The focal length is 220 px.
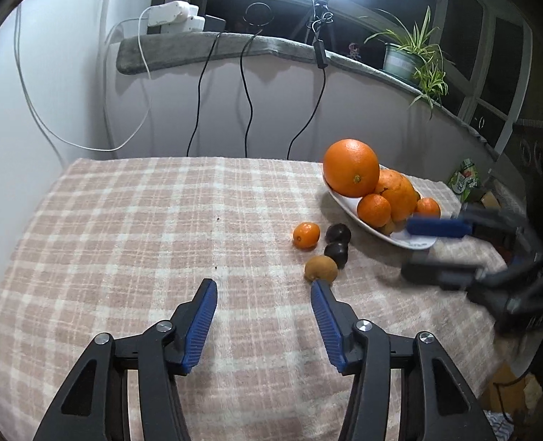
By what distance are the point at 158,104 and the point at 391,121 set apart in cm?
58.7

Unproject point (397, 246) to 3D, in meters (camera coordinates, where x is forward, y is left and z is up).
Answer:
(0.242, -0.156, -0.031)

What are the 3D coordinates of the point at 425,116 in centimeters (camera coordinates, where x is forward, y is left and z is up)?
(49.9, -47.1, 32.0)

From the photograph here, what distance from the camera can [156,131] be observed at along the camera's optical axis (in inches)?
16.54

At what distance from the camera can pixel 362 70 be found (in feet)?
1.29

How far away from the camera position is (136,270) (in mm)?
159

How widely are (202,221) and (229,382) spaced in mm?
151

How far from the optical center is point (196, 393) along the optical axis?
10.3cm

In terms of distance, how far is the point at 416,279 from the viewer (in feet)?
0.32

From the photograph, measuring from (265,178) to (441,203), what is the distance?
377 millimetres

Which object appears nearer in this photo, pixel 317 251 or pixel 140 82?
pixel 317 251

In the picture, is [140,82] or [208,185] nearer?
[208,185]

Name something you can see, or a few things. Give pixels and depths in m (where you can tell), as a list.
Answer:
- small mandarin (305, 235): 0.204 m
- grey ledge (232, 45): 0.323 m
- green packet (464, 178)
- brown kiwi (321, 268): 0.173 m
- potted plant (405, 60)
- beige checked cloth (142, 239): 0.183 m

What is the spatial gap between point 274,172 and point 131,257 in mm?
214

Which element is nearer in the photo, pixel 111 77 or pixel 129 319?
pixel 129 319

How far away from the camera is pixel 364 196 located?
22.0 centimetres

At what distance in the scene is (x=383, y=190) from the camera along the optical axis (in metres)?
0.23

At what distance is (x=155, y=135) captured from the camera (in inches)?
16.78
